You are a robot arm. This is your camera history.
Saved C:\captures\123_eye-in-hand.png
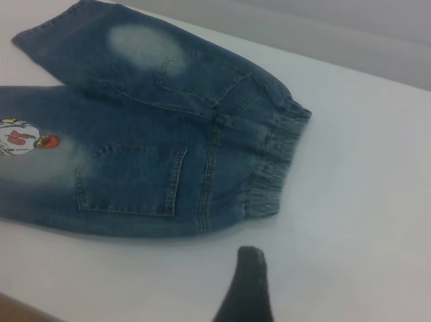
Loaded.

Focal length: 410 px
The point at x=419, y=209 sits 0.56 meters from the camera.
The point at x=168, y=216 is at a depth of 0.51 meters.
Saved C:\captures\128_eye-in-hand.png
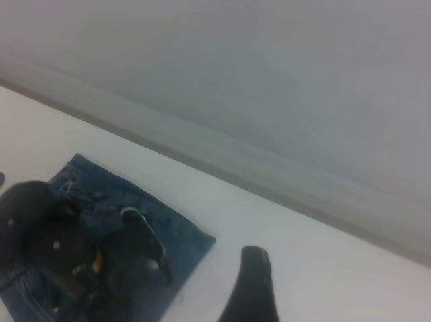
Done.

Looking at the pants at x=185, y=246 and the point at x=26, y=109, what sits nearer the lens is the pants at x=185, y=246.
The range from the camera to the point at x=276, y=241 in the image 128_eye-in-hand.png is 0.67 meters.
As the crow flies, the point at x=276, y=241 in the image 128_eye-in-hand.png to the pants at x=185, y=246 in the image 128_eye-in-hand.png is 0.15 meters.
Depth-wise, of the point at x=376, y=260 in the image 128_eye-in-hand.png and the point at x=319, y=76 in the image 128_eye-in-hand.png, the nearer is the point at x=319, y=76 in the image 128_eye-in-hand.png.
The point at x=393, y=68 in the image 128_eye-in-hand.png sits 0.48 meters from the camera.
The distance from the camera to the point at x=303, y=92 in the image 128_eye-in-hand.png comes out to 0.58 meters.
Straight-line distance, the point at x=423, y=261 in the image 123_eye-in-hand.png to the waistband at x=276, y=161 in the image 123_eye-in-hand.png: 0.22 meters.
